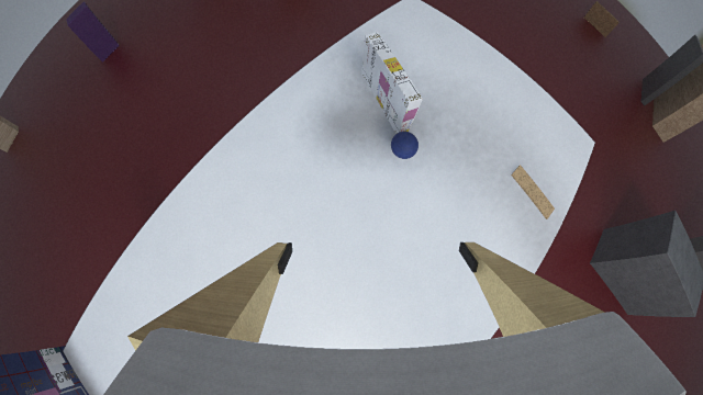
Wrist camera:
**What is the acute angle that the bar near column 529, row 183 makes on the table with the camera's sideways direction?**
About 50 deg.

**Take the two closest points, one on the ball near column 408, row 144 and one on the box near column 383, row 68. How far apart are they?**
About 5 mm.

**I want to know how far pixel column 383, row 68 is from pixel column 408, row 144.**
About 108 mm.

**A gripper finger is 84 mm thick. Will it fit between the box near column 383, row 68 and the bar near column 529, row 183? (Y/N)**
Y.

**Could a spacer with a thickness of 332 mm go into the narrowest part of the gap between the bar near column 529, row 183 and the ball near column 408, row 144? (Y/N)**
N.

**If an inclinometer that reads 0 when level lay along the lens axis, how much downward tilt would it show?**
About 76 deg.

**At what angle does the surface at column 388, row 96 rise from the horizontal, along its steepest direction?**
About 90 deg.

